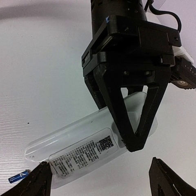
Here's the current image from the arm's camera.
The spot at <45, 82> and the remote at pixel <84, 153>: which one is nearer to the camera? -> remote at pixel <84, 153>
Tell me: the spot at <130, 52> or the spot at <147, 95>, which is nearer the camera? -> spot at <130, 52>
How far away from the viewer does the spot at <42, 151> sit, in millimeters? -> 99
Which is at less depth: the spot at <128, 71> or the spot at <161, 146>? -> spot at <128, 71>
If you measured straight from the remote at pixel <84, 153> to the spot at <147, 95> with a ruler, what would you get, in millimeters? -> 72
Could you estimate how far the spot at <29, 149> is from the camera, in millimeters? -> 99
